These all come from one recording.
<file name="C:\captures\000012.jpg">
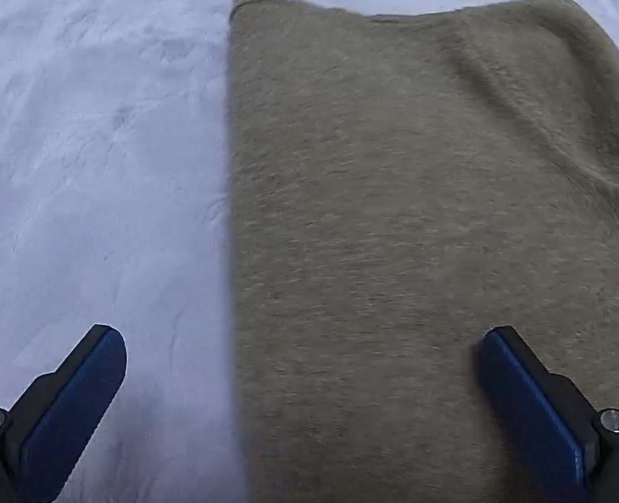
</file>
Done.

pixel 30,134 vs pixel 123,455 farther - pixel 30,134
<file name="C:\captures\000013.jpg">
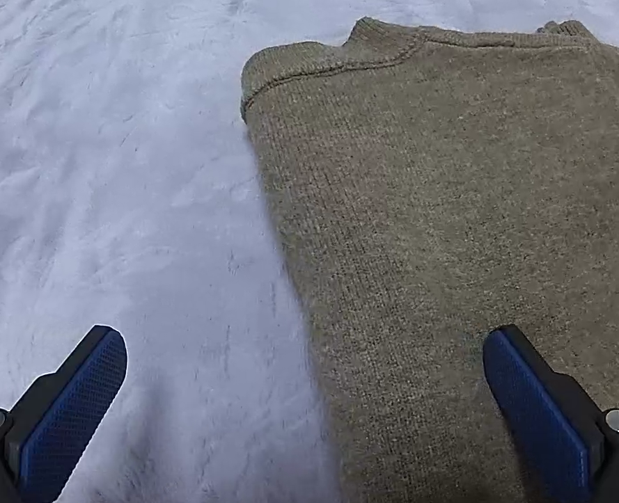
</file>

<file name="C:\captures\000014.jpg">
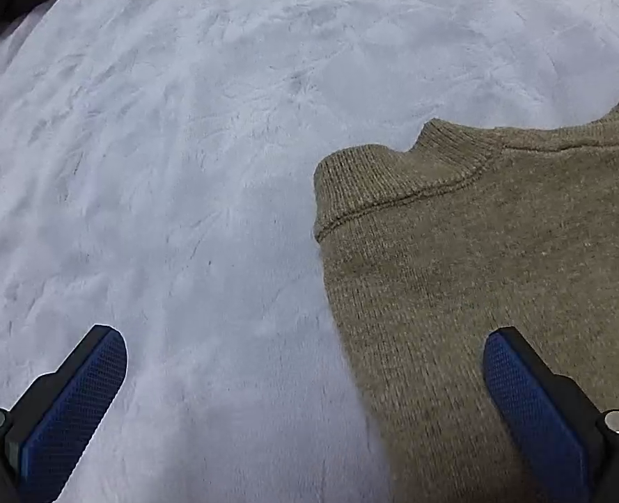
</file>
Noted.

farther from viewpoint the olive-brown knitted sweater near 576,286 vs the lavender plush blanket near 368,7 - the lavender plush blanket
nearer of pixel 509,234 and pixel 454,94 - pixel 509,234
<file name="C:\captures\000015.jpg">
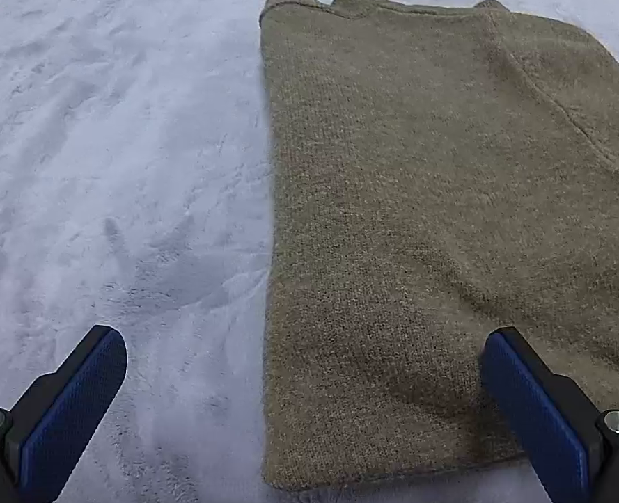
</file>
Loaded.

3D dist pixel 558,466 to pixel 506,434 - 0.056 metres
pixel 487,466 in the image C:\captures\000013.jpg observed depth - 0.094 metres
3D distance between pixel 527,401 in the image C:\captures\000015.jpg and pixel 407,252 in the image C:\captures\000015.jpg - 0.064 metres
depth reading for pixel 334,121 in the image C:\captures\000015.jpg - 0.172 metres
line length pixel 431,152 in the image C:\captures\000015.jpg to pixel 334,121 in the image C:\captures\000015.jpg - 0.043 metres
